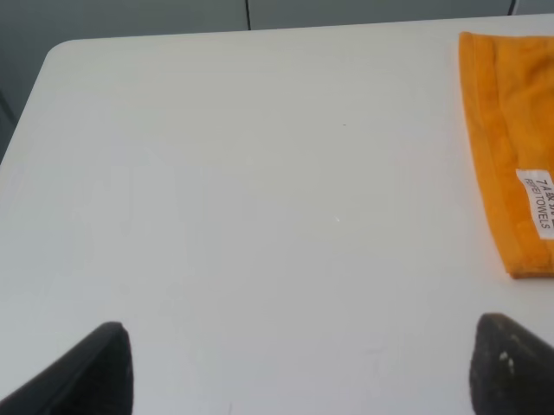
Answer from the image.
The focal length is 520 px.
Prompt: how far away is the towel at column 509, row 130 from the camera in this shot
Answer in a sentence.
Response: The image puts the towel at column 509, row 130 at a depth of 516 mm.

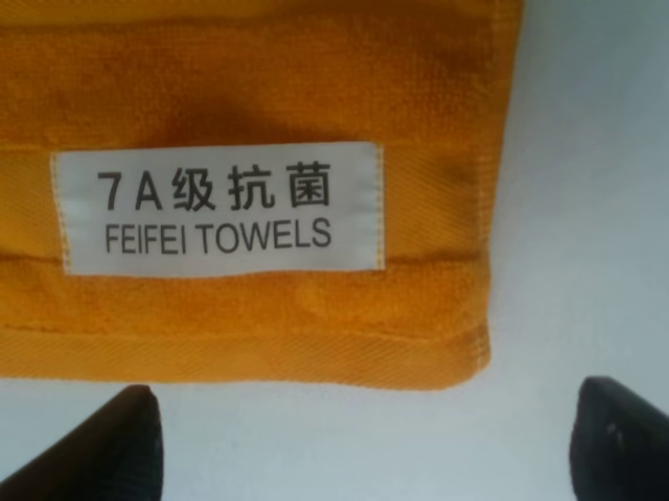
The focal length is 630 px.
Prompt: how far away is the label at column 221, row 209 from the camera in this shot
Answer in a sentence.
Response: The image puts the label at column 221, row 209 at a depth of 148 mm.

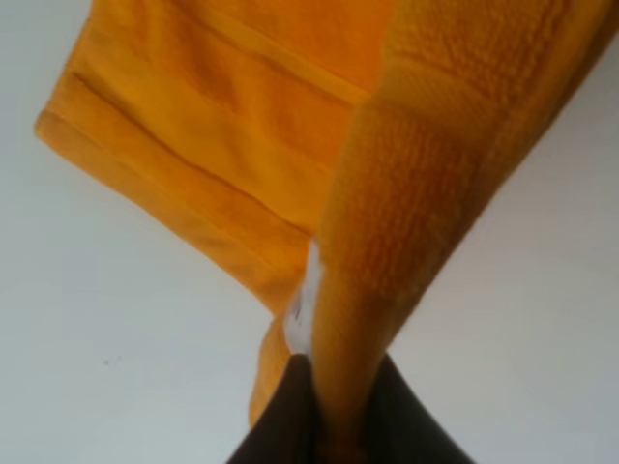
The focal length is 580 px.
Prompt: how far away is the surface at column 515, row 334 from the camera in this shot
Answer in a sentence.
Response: The image puts the surface at column 515, row 334 at a depth of 242 mm.

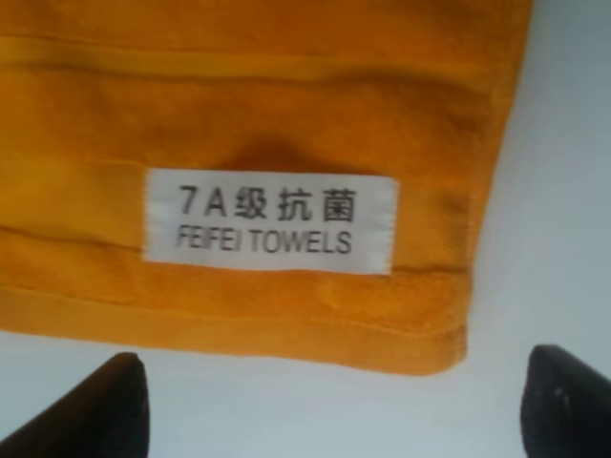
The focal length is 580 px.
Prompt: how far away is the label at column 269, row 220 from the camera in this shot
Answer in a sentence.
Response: The image puts the label at column 269, row 220 at a depth of 176 mm.

